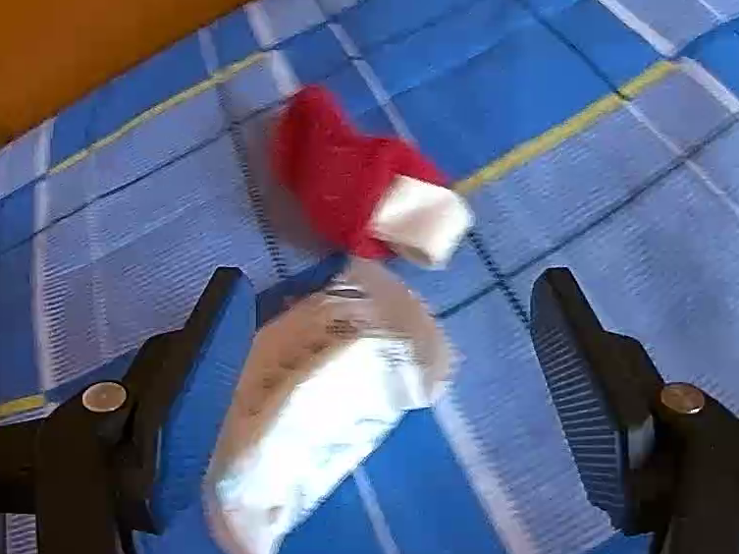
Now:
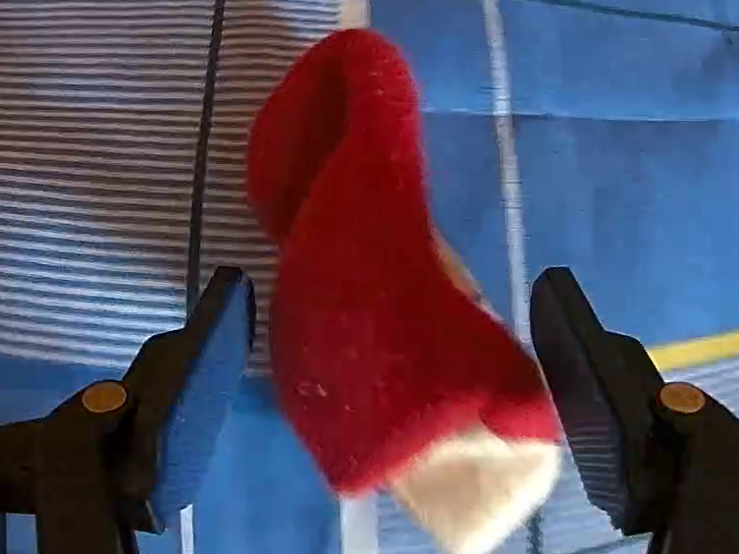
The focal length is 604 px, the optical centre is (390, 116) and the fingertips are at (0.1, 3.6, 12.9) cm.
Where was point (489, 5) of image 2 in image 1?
[358, 62]
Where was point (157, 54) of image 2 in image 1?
[215, 169]
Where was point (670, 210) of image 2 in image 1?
[498, 86]
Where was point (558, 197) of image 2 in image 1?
[430, 119]
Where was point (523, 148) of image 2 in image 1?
[402, 108]
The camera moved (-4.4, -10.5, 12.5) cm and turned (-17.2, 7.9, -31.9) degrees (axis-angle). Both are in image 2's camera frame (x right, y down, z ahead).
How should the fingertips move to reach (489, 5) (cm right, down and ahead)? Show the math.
Match in image 1: (358, 62)
Lens distortion: small
Without the rotation = (358, 62) rotated by (17.2, -7.9, 31.9) degrees = (361, -158)
Parallax in y = -158 - 5 = -163 px
Pixels from centre = -158 - 116 = -274 px
Depth = (focal length * move down - pixels from centre * move ahead) / parallax = (604 * (-10.5) - (-274) * 12.5) / (-163) = (-6342 - (-3425)) / (-163) = -2917 / (-163) = 17.9 cm
Right of the camera = (x - centre x) * depth / focal length = (489 - 390) * 17.9 / 604 = 2.9 cm
Down from the camera = (y - centre y) * depth / focal length = (5 - 116) * 17.9 / 604 = -3.3 cm
From the fingertips = (right, down, depth) - fingertips = (2.9, -3.3, 17.9) - (0.1, 3.6, 12.9) = (2.8, -6.9, 5.0) cm
If I closed now, would that point be between the fingertips? no
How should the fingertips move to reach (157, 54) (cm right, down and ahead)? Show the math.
Match in image 1: (215, 169)
Lens distortion: small
Without the rotation = (215, 169) rotated by (17.2, -7.9, 31.9) degrees = (165, -144)
Parallax in y = -144 - 54 = -198 px
Pixels from centre = -144 - 116 = -260 px
Depth = (focal length * move down - pixels from centre * move ahead) / parallax = (604 * (-10.5) - (-260) * 12.5) / (-198) = (-6342 - (-3250)) / (-198) = -3092 / (-198) = 15.6 cm
Right of the camera ≈ -6.4 cm
Down from the camera ≈ -1.7 cm
From the fingertips = (right, down, depth) - fingertips = (-6.4, -1.7, 15.6) - (0.1, 3.6, 12.9) = (-6.5, -5.3, 2.7) cm
If I closed now, would that point be between the fingertips? no
